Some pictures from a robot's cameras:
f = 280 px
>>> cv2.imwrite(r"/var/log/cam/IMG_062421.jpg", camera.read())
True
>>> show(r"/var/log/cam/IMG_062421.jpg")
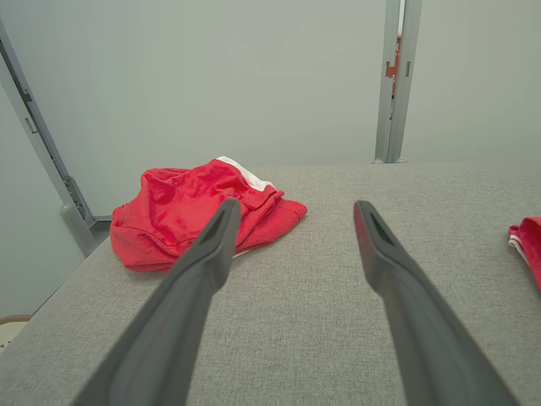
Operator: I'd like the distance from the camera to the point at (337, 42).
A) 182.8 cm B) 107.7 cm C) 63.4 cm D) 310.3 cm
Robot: C
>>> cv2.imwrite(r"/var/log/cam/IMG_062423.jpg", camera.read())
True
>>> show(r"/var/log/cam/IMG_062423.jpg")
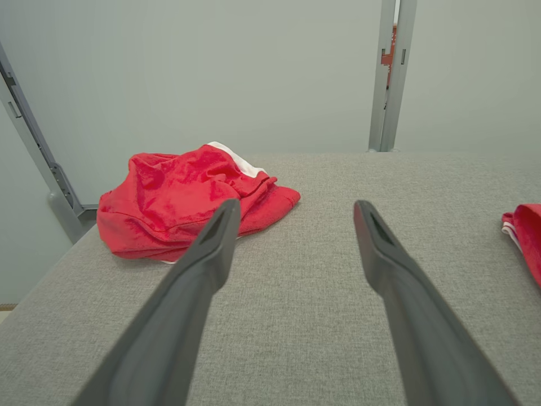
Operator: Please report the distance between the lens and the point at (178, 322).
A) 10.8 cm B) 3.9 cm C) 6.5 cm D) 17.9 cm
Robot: C
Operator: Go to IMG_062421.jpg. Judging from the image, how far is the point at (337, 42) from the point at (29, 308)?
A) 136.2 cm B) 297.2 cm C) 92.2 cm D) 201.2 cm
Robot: C
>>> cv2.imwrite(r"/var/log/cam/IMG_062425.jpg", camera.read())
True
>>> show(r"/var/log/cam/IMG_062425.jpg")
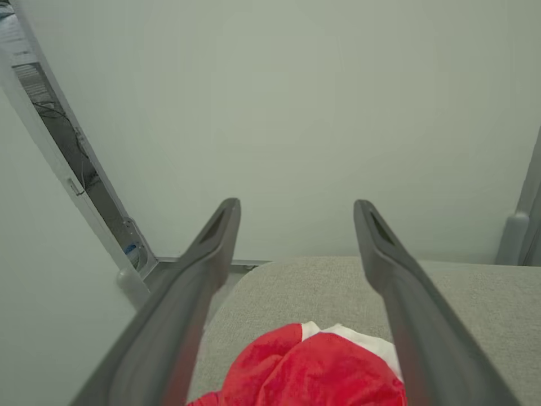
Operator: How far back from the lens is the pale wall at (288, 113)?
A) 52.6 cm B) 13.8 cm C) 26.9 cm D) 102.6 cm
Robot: A
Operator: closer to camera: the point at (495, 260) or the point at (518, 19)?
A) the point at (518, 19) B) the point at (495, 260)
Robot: A
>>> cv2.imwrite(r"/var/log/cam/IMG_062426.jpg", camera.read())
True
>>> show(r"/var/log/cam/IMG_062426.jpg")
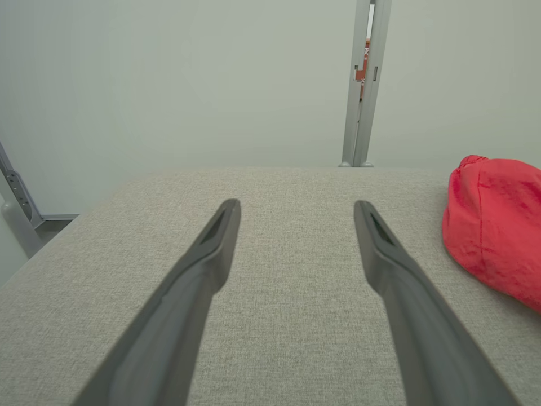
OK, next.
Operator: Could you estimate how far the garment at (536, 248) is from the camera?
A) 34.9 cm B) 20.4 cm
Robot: B
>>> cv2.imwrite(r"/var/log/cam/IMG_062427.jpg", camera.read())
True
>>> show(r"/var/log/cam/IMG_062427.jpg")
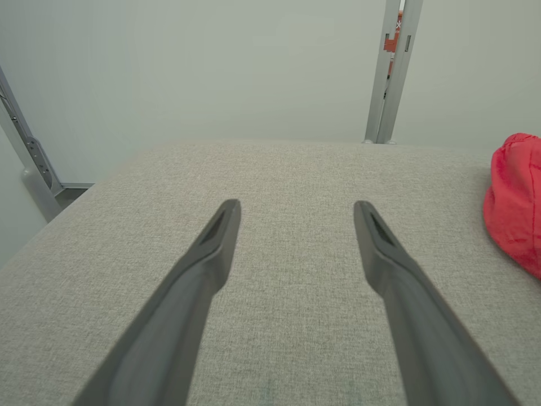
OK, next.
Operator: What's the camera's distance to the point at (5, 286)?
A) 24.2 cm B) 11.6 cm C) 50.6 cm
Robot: A
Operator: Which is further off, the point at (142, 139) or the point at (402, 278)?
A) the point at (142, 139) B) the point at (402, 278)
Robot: A
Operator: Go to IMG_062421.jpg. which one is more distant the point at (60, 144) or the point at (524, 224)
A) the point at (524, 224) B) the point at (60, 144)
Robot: B
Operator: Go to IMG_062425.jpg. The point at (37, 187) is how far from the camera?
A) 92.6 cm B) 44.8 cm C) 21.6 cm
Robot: B
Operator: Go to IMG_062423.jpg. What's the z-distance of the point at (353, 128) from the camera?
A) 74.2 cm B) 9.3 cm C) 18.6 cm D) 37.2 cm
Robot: A
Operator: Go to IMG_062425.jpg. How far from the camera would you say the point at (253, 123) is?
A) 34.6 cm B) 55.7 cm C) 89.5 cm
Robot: B
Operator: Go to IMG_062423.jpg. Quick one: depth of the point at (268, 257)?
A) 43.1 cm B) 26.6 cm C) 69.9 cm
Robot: B
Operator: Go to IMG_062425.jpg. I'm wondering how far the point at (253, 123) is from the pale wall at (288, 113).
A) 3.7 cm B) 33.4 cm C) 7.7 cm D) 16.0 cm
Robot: C
